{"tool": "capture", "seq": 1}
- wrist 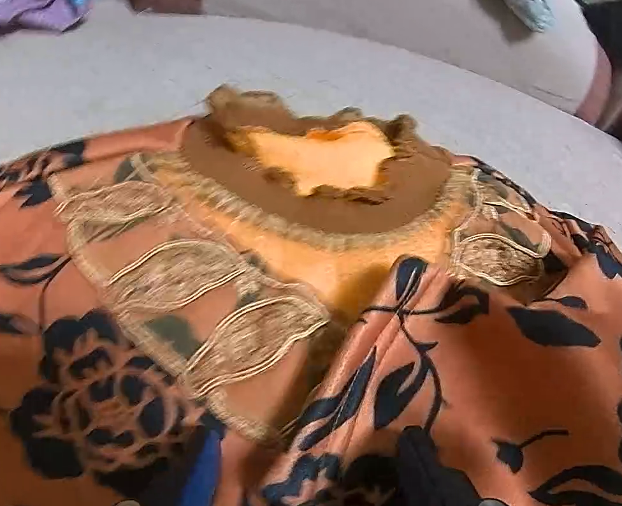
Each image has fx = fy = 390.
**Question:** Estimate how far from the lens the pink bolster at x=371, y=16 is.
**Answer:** The camera is 43.3 cm from the pink bolster at x=371, y=16.

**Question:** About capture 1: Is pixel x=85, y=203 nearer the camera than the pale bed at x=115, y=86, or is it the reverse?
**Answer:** Pixel x=85, y=203 is nearer the lens.

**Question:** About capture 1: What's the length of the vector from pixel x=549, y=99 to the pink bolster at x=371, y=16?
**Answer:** Best guess: 34.2 cm.

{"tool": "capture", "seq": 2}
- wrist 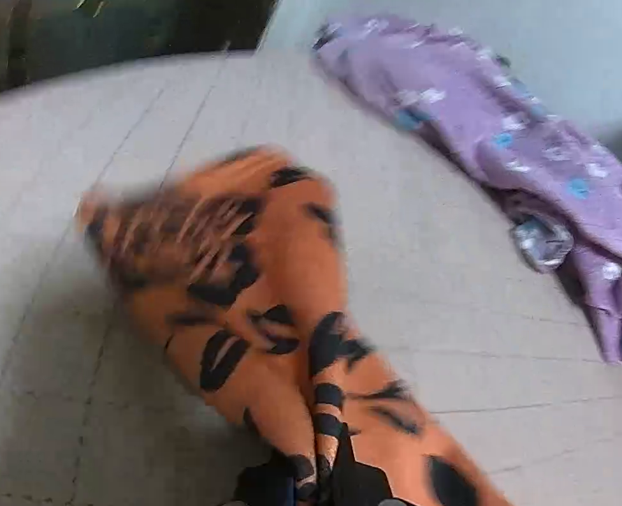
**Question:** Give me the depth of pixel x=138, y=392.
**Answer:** 10.3 cm or so.

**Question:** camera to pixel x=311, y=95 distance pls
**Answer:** It's about 31.3 cm away.

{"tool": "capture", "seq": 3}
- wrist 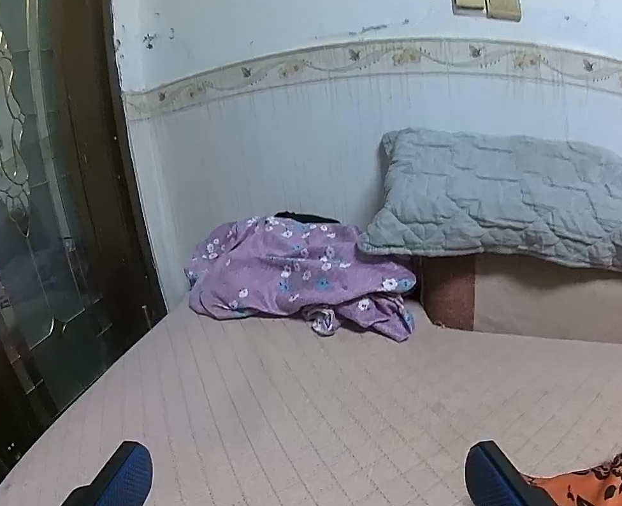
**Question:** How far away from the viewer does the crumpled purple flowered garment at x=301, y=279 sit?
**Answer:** 72.8 cm, roughly.

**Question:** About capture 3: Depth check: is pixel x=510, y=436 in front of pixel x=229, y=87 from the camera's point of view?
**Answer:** yes

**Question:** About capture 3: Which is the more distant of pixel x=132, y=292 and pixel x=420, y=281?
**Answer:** That's pixel x=132, y=292.

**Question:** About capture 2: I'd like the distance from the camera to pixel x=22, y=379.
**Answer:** The depth is 8.8 cm.

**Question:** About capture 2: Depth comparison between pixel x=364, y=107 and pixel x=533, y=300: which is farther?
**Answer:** I think pixel x=364, y=107.

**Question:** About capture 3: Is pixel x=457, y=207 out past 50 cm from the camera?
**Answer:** yes

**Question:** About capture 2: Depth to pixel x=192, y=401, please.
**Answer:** Estimated at 10.9 cm.

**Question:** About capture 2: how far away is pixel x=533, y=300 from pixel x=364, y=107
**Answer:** The distance is about 21.9 cm.

